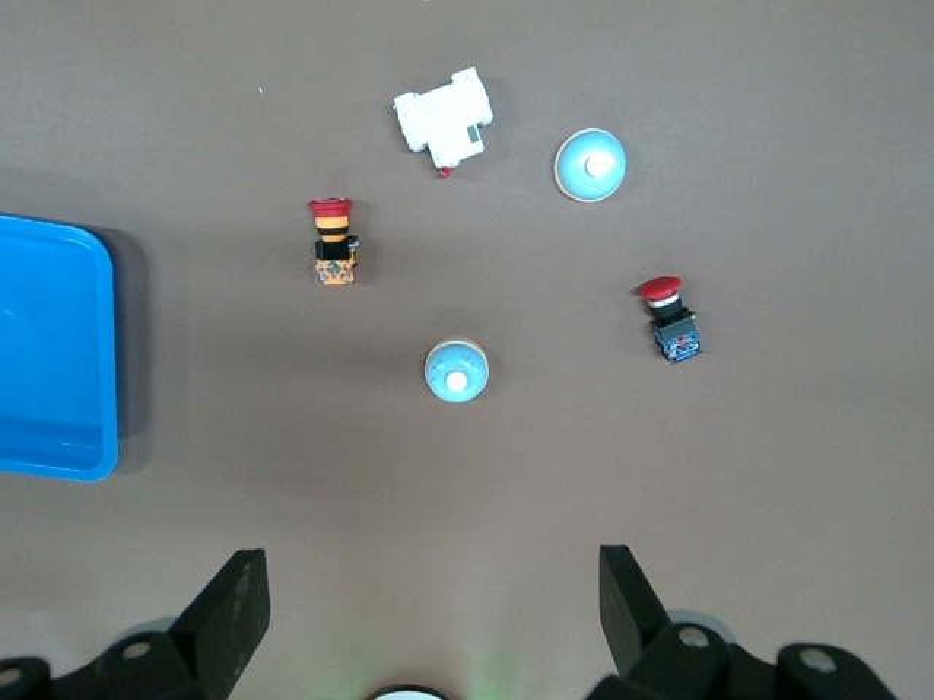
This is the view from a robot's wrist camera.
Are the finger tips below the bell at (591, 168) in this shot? yes
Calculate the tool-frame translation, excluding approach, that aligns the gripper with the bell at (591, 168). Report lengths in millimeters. right: 117, up: 178
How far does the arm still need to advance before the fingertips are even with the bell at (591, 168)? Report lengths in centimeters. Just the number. 33.7
